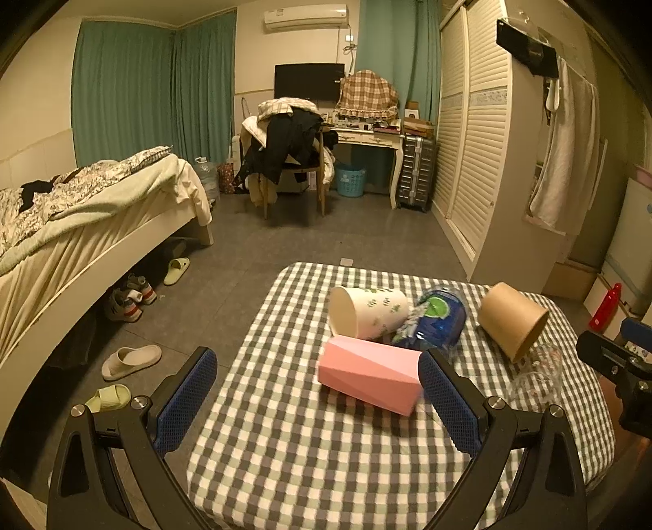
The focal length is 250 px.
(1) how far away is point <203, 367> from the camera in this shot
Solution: About 0.3 feet
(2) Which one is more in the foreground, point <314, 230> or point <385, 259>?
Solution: Point <385, 259>
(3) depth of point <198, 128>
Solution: About 8.7 feet
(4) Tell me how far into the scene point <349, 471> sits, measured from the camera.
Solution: About 0.6 feet
